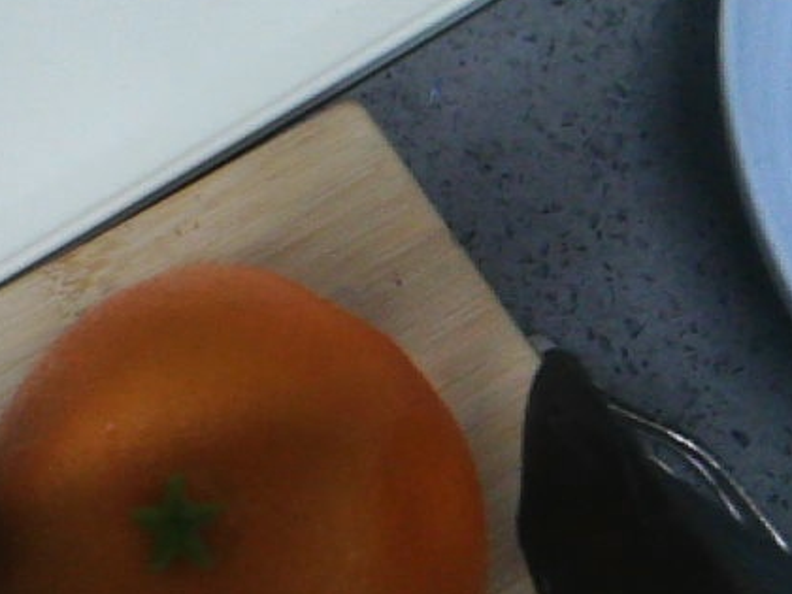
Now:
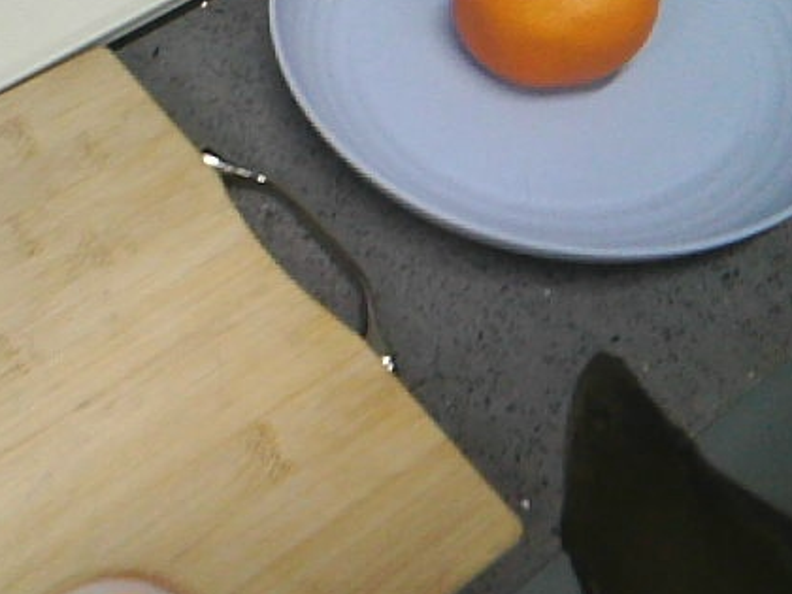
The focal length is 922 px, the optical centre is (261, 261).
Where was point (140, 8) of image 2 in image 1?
[421, 12]
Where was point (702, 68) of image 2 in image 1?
out of view
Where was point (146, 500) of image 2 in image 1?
out of view
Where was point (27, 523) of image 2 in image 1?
out of view
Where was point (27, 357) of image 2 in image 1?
out of view
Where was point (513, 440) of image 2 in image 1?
out of view
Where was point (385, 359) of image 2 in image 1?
out of view
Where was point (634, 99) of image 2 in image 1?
out of view
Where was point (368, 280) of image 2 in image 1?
out of view
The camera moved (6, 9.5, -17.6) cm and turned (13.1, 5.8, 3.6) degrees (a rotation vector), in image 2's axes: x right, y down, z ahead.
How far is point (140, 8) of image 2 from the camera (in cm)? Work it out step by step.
In image 1: (421, 12)
Lens distortion: small
With the camera's turn undone = (421, 12) rotated by (-13.1, -5.8, -3.6) degrees = (313, 224)
Disparity in y = 224 - 8 = 216 px
Pixels from centre = 224 - 261 = -37 px
Depth = (focal length * move down - pixels from centre * move ahead) / disparity = (922 * 9.5 - (-37) * (-17.6)) / 216 = (8759 - 651.2) / 216 = 8107.8 / 216 = 37.5 cm
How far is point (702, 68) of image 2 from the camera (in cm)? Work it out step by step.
In image 1: out of view, so can't triangulate
Estimated depth: about 37.3 cm
